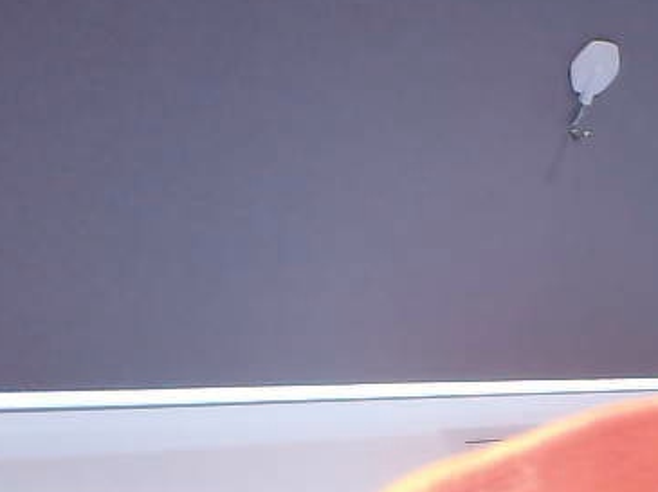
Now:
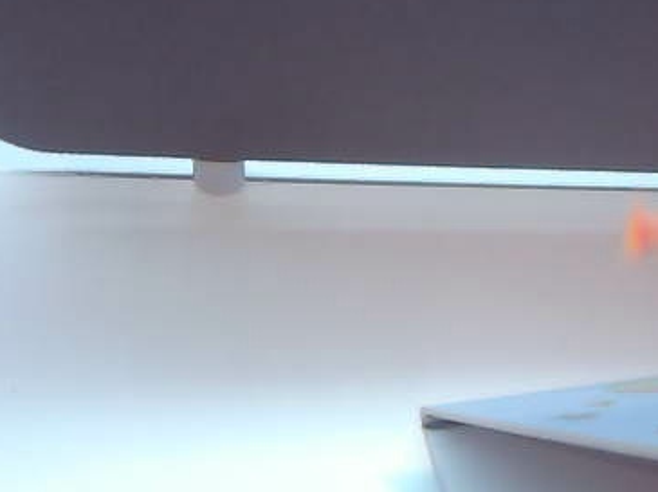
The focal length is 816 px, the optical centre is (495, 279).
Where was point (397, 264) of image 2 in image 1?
[62, 491]
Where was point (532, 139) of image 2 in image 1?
[207, 361]
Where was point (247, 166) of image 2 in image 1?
out of view
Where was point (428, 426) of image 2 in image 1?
out of view
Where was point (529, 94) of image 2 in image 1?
[202, 322]
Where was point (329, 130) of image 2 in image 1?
out of view
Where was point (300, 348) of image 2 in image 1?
out of view
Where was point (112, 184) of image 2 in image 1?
out of view
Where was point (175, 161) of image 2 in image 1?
out of view
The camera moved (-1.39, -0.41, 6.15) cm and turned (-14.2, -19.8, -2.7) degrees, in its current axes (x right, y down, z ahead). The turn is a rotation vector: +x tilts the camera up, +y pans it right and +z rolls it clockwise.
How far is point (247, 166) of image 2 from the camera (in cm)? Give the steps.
Same point in image 1: out of view, so can't triangulate
Depth ≈ 41.1 cm
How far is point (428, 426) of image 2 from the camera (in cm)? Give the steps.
Same point in image 1: out of view, so can't triangulate
Depth ≈ 33.6 cm
